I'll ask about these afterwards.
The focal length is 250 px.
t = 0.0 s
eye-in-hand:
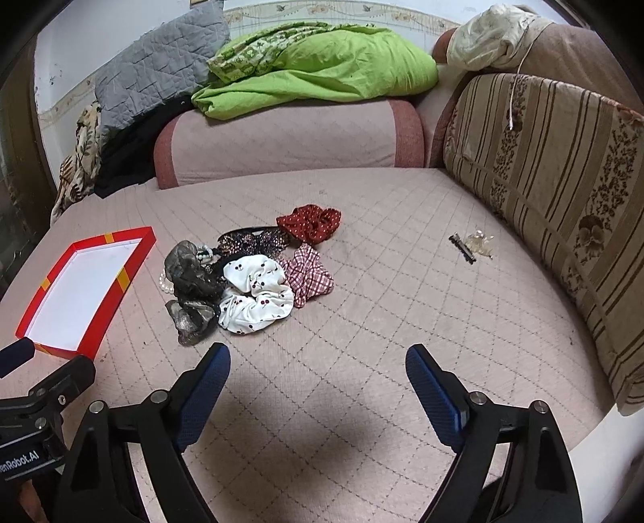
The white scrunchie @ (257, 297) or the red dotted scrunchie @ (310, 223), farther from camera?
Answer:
The red dotted scrunchie.
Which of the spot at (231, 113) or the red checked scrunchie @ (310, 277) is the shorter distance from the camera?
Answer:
The red checked scrunchie @ (310, 277).
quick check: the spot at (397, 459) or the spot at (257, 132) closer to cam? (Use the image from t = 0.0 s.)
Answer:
The spot at (397, 459).
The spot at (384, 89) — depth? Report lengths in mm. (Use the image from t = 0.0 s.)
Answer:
Approx. 514 mm.
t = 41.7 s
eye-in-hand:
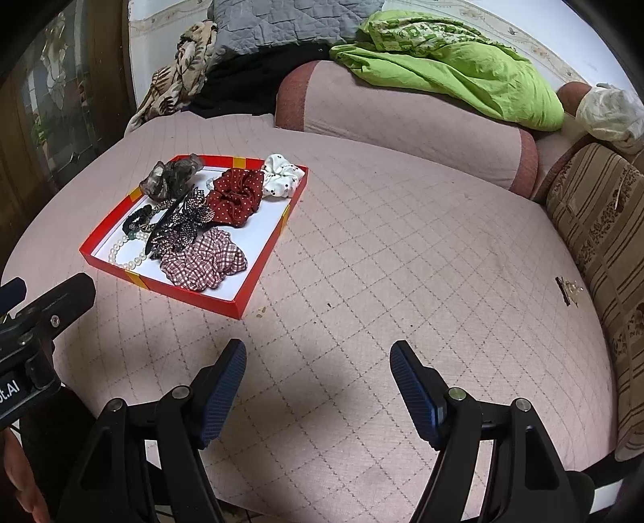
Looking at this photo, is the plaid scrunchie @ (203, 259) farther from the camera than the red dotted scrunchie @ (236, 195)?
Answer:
No.
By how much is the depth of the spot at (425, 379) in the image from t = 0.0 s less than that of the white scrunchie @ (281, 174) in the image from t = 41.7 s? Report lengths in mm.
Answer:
254 mm.
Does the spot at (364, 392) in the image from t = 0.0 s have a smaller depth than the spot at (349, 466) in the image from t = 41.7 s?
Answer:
No.
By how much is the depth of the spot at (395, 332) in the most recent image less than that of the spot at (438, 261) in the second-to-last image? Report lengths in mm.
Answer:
80 mm.
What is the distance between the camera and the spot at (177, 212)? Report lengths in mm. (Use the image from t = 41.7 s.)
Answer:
Approx. 240 mm.
